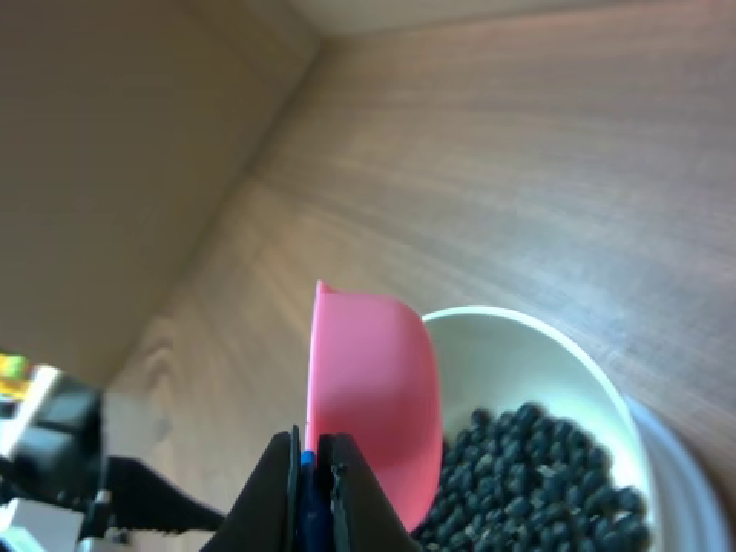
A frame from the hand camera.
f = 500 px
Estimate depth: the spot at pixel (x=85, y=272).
Roughly 806 millimeters
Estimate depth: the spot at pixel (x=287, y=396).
Roughly 482 millimeters
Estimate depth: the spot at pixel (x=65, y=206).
Roughly 759 millimeters
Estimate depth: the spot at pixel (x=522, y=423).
Roughly 255 millimeters
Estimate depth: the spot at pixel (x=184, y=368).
Roughly 692 millimeters
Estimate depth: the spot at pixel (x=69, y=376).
Roughly 868 millimeters
